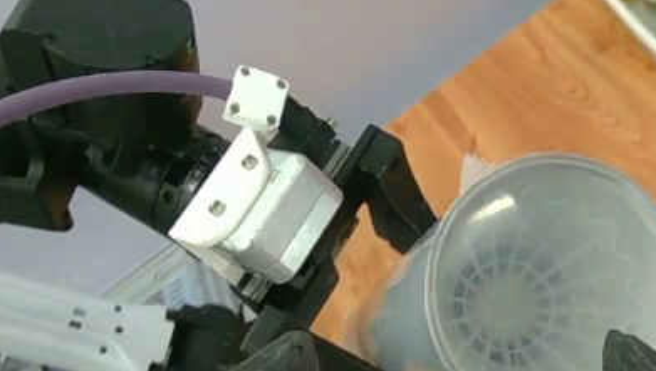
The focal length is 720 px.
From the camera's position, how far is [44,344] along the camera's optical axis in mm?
550

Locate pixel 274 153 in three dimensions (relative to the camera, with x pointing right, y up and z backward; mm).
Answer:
(-17, 11, -264)

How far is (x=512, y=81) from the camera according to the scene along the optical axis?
30.14 inches

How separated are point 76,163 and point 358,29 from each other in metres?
0.514

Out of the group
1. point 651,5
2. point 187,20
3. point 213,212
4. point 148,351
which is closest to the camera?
point 213,212

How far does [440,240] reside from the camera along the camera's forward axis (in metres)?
0.164

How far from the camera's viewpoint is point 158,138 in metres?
0.329

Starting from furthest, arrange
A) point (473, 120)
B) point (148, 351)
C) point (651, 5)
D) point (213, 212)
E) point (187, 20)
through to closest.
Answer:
point (473, 120) → point (651, 5) → point (148, 351) → point (187, 20) → point (213, 212)

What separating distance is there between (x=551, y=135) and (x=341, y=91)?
0.270m

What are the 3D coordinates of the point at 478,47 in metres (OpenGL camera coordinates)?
(0.185, 0.167, -0.878)

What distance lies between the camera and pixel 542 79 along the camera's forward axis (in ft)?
2.438

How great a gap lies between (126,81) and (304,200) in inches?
3.07

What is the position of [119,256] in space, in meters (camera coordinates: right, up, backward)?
(-0.240, -0.086, -0.906)

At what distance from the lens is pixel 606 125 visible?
658mm

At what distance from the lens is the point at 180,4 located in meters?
0.314

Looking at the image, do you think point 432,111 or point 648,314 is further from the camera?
point 432,111

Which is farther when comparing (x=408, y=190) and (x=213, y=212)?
(x=408, y=190)

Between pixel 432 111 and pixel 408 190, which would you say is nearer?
pixel 408 190

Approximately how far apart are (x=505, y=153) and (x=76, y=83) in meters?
0.508

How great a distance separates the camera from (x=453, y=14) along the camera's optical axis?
84.3 centimetres

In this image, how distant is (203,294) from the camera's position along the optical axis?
0.826 m

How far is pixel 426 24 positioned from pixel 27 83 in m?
0.595

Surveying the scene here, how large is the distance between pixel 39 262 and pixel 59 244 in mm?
33
